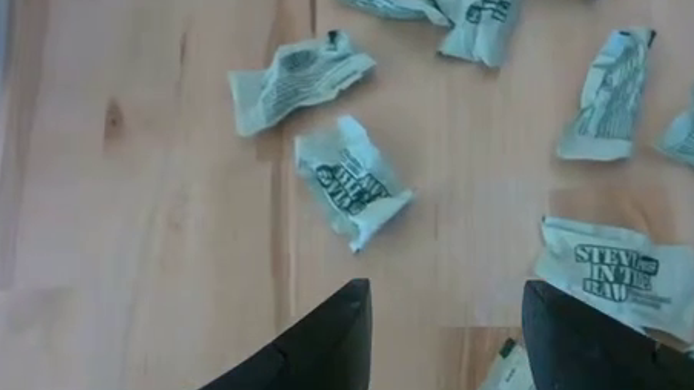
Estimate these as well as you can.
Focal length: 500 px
1. Teleop here, how wide is the green packet at x=346, y=172 so I can set the jaws, in centimeters?
The green packet at x=346, y=172: about 2.8cm.
2. the depth at the green packet at x=346, y=172, in centimeters?
That's 18.2cm.
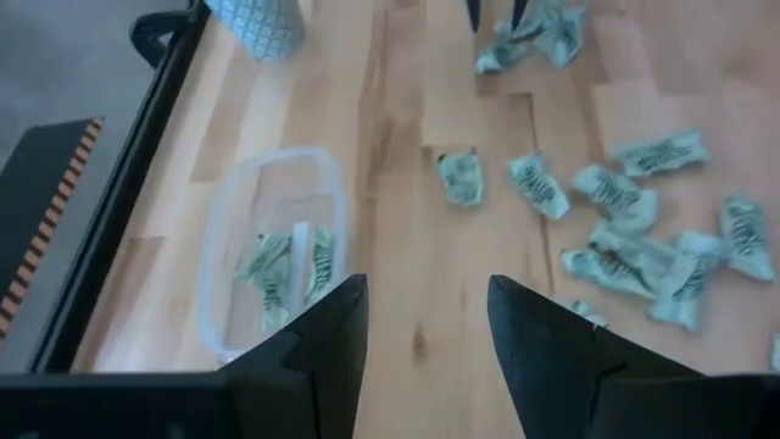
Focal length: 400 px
3. the depth at the green packet at x=534, y=182, in centimeters?
That's 27.1cm.
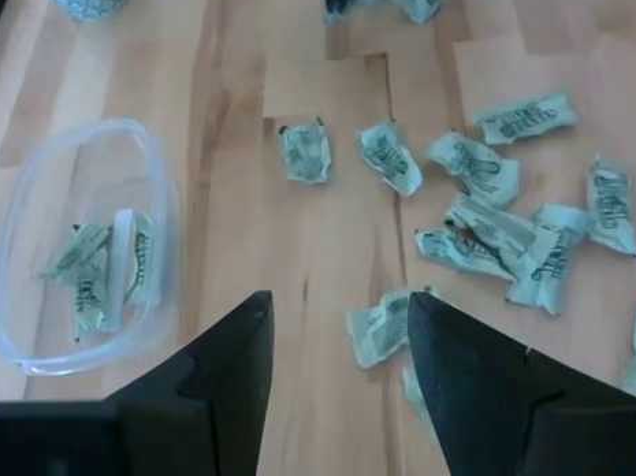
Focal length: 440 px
4. the depth at the container at x=93, y=177, in centimeters?
That's 31.6cm.
